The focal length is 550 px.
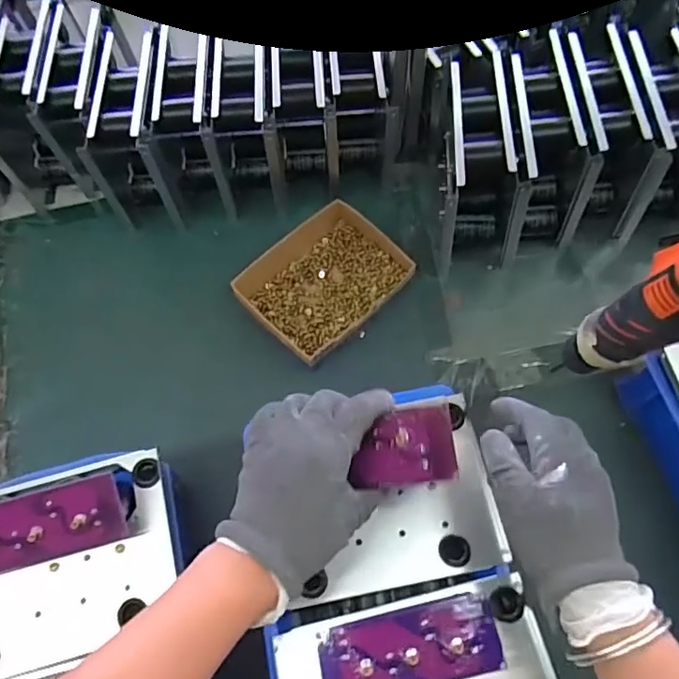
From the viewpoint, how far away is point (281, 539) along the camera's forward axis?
331 millimetres

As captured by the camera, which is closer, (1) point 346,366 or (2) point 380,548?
(2) point 380,548

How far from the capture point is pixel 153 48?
0.65 meters

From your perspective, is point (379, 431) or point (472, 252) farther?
point (472, 252)

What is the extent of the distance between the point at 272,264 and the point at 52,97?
312mm

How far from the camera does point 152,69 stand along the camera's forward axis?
2.045 feet

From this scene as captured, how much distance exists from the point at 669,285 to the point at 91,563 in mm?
475

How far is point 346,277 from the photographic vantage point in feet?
2.15

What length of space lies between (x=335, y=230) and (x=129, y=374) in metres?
0.30

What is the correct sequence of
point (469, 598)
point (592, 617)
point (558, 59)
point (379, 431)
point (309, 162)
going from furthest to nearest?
point (309, 162)
point (558, 59)
point (469, 598)
point (379, 431)
point (592, 617)

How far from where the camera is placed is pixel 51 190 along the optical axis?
741 mm

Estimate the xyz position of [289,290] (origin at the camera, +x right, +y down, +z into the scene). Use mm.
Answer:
(-59, -58, 653)

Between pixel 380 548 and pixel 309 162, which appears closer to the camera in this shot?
pixel 380 548

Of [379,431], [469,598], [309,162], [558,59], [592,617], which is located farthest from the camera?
[309,162]

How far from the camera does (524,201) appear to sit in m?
0.54

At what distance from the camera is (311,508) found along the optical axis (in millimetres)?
339

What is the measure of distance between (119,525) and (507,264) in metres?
0.49

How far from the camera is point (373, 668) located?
414 mm

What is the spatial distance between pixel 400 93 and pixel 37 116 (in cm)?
41.0

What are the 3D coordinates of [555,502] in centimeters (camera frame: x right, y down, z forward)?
(13.4, 10.1, 34.1)

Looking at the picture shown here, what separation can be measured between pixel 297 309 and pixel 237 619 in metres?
0.38

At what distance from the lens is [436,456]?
1.243 ft

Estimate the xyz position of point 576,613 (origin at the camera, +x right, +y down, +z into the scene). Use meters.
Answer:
(0.137, 0.158, 0.319)
